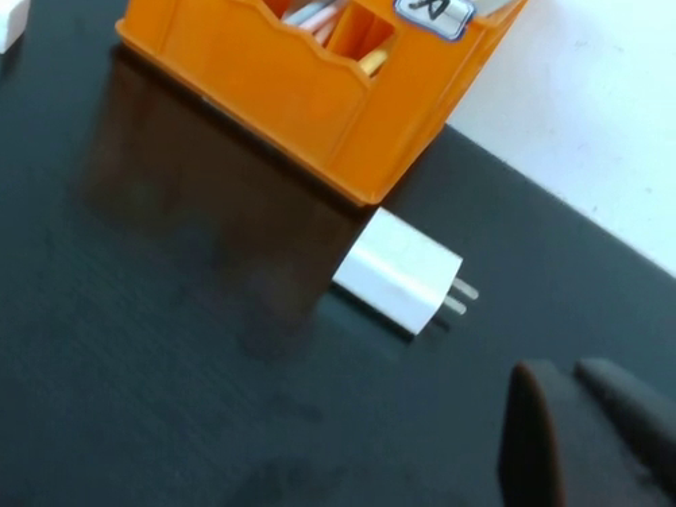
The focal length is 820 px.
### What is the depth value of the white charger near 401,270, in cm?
About 40.4cm.

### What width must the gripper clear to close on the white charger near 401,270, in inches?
About 2.0in.

